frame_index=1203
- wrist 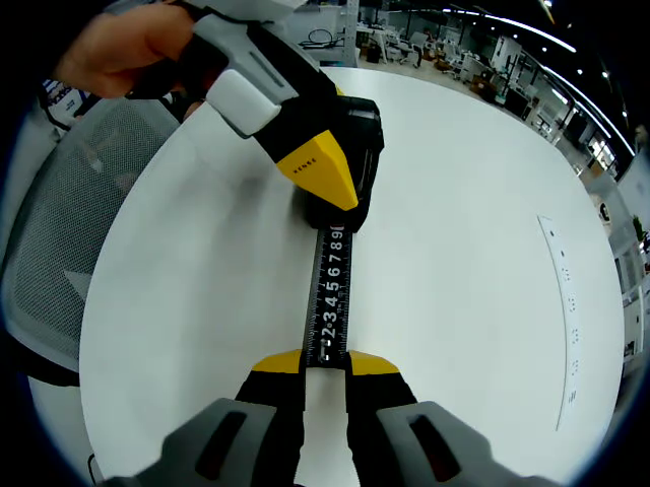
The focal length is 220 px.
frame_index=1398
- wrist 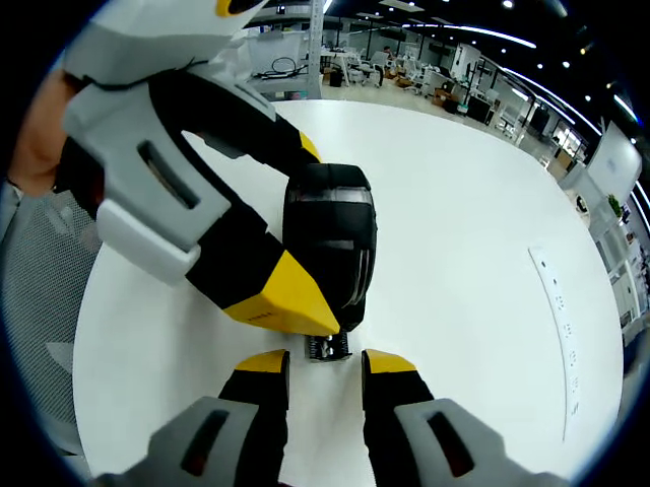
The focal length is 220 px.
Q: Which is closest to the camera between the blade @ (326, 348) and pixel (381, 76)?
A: blade @ (326, 348)
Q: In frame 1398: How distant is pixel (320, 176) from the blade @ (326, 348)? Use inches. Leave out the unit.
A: 3.7
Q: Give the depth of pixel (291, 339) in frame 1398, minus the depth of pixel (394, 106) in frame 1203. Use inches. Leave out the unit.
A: -5.8
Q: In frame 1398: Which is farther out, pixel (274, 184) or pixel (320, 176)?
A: pixel (274, 184)
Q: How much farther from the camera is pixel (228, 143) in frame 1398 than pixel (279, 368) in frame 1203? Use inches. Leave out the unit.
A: 0.8
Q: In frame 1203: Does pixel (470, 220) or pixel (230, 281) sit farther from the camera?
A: pixel (470, 220)
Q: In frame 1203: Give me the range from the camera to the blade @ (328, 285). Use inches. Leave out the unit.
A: 5.1
